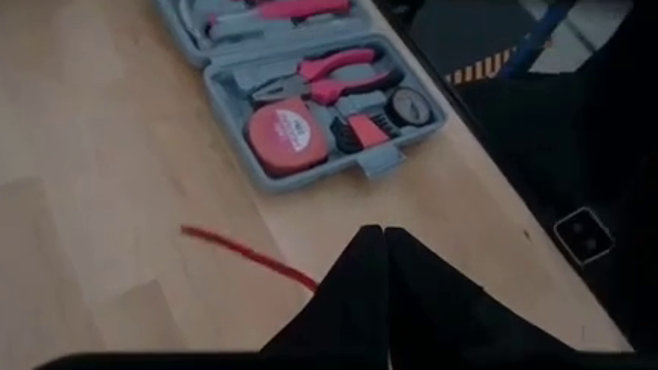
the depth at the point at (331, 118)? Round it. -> 43 cm
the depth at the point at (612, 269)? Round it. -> 47 cm
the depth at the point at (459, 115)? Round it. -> 51 cm
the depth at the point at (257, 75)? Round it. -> 42 cm
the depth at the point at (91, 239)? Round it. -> 33 cm
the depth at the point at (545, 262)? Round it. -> 45 cm
